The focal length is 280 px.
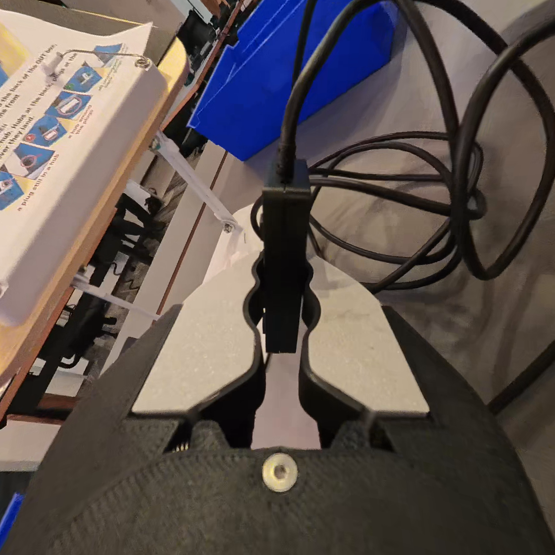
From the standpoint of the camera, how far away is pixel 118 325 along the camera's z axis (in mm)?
3353

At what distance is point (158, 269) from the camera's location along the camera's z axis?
1.895 feet

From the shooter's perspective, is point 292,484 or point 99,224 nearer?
point 292,484

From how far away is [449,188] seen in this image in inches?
7.14

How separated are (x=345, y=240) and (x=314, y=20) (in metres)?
0.226

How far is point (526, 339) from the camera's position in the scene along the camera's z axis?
0.126 m

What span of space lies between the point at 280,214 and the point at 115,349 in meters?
0.573

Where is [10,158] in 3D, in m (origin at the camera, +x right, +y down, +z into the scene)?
(-0.195, -0.087, 0.210)

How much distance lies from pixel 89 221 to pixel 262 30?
47.4 centimetres

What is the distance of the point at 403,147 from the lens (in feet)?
0.700

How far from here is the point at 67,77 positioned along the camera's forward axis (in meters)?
0.238

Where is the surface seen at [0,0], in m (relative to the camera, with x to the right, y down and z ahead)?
(-0.260, -0.261, 0.271)

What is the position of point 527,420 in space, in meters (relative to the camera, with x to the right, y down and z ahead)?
(0.106, 0.060, 0.115)

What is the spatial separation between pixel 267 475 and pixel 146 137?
0.812ft

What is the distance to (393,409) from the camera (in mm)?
62

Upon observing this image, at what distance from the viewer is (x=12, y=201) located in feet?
0.646

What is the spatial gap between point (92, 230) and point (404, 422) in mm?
215

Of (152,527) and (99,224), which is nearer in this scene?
(152,527)

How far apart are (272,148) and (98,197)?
29.1cm

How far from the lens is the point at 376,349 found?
0.251ft

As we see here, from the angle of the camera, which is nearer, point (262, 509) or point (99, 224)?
point (262, 509)
